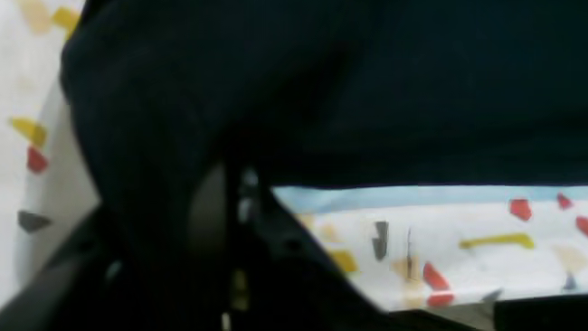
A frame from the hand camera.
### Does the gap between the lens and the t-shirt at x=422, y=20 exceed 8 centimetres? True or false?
True

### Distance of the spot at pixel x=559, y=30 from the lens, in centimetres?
The spot at pixel x=559, y=30 sits about 19.1 centimetres away.

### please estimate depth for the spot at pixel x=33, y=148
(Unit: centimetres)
The camera is 14.1 centimetres from the spot at pixel x=33, y=148.

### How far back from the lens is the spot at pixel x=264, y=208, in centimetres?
Close to 9.9 centimetres.

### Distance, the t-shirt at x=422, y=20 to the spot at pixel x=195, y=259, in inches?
The distance is about 4.5 inches.

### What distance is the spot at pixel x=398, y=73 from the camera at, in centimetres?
16.4 centimetres.

